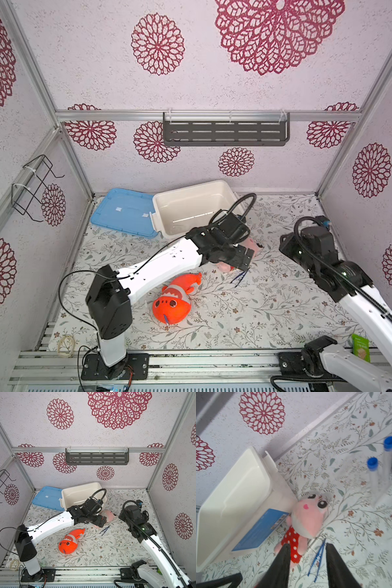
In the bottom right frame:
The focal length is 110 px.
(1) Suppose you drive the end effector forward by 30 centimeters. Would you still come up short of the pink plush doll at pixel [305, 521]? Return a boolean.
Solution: false
